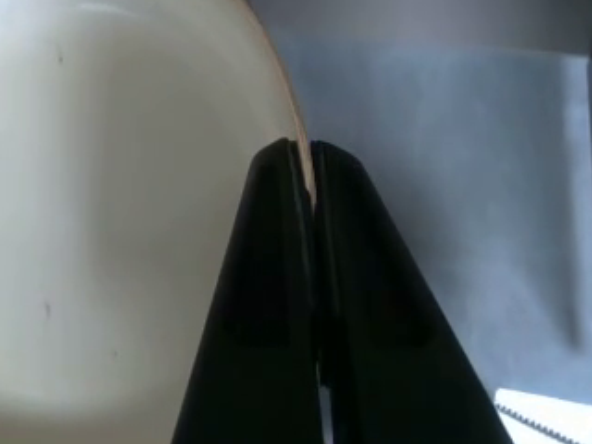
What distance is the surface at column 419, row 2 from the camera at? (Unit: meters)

0.698 m

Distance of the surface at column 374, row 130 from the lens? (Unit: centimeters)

83.3 cm

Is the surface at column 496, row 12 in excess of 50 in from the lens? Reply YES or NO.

NO

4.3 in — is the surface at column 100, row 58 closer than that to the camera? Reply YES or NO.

NO

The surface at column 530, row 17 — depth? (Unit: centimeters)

67.4 cm

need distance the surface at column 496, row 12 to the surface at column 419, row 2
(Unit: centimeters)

8.7 cm

